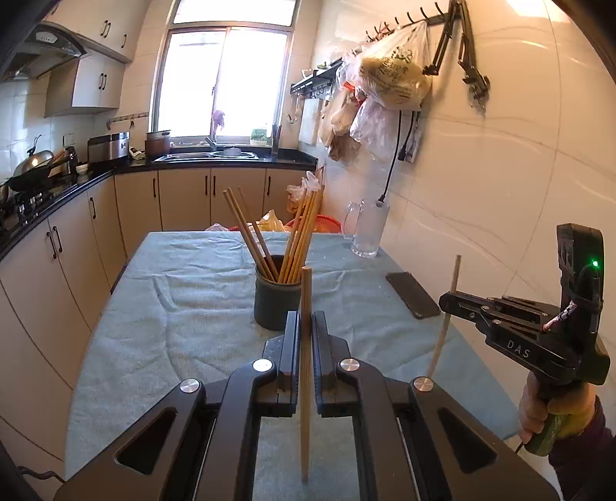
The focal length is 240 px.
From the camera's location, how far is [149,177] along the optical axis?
4.020 ft

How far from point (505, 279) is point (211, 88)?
2.252 meters

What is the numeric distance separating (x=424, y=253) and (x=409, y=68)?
0.580 metres

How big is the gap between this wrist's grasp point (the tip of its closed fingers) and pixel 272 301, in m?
0.220

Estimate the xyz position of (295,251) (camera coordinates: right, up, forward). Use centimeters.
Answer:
(-1.7, 0.9, 37.5)

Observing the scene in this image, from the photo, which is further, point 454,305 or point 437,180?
point 437,180

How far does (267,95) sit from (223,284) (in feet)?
6.284

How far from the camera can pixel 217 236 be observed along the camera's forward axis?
2.034ft

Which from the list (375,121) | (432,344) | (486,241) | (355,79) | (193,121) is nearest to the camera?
(432,344)

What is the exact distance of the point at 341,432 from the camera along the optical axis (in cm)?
23.2

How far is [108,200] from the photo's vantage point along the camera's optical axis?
1.097m

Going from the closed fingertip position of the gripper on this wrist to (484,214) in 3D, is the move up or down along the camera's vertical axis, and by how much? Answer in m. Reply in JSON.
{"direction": "up", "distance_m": 0.139}

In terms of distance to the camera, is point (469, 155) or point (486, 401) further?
point (469, 155)

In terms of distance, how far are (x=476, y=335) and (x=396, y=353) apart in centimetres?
30.9

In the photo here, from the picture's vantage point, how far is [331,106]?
111.5 cm

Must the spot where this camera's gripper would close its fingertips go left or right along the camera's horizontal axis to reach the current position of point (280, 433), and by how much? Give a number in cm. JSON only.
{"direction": "left", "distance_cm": 3.0}

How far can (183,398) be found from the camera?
5.6 centimetres

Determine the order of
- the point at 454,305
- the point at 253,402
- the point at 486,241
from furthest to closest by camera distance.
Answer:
the point at 486,241 > the point at 454,305 > the point at 253,402

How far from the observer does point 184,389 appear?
6.1cm

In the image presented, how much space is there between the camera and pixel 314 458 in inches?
7.79

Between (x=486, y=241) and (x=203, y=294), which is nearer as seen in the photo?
(x=203, y=294)

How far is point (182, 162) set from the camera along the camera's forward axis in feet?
4.149

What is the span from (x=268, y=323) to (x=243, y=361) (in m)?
0.078

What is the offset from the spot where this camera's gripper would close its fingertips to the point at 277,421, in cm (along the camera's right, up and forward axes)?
(-3.5, -16.6, 10.6)

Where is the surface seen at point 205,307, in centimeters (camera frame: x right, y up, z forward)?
(-17.8, -9.0, 38.7)

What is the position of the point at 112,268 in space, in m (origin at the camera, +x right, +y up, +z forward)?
(-1.311, -0.082, 1.208)

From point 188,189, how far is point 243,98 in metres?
0.985
